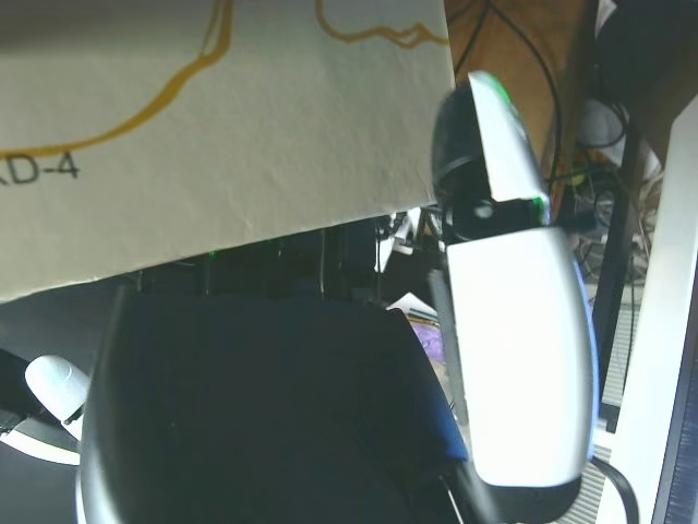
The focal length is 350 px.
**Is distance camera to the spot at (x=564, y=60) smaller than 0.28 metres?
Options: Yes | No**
No

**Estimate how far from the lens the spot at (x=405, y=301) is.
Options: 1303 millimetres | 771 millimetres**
771 millimetres

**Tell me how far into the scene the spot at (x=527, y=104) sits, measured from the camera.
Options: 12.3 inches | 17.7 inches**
17.7 inches

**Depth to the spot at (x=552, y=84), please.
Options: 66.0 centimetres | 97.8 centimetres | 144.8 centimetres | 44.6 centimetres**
44.6 centimetres

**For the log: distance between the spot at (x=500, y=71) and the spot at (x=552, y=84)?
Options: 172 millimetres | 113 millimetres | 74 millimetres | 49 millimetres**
74 millimetres

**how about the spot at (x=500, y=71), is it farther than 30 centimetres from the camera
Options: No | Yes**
Yes

